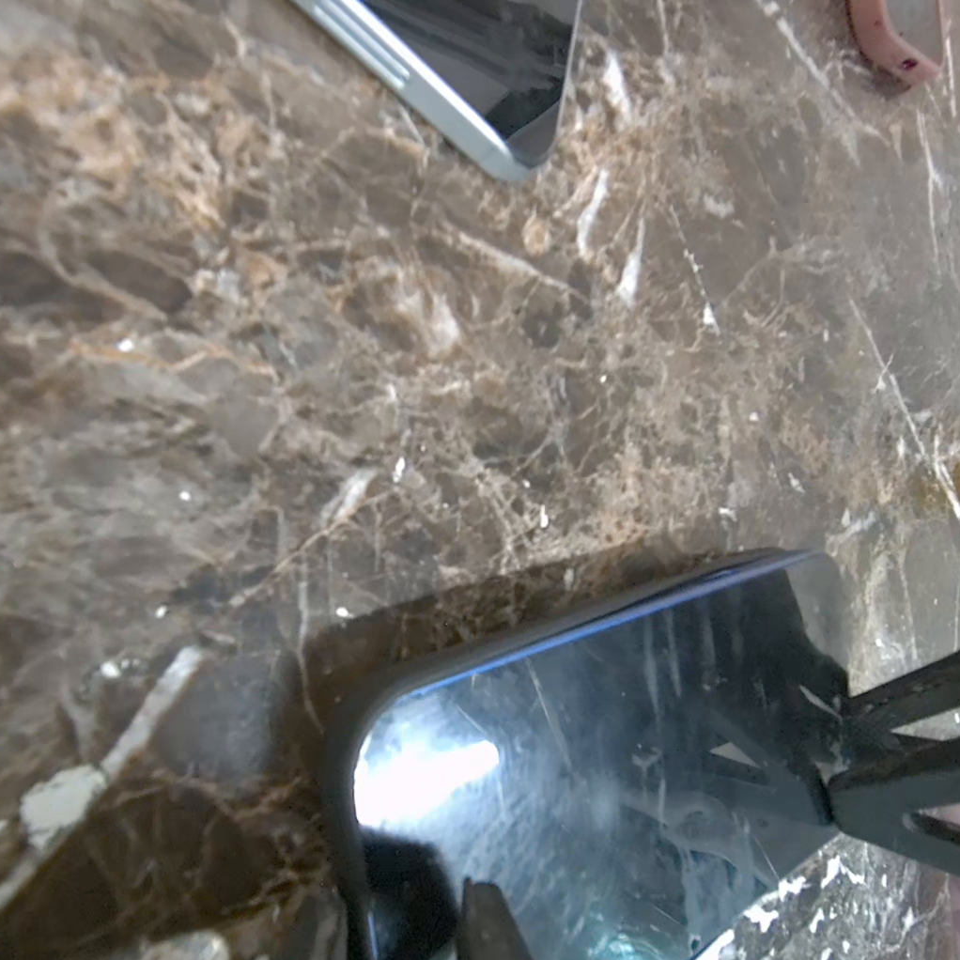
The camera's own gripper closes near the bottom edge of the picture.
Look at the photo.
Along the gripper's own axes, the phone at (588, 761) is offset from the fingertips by 3.5 cm right, 0.7 cm up and 2.6 cm forward.
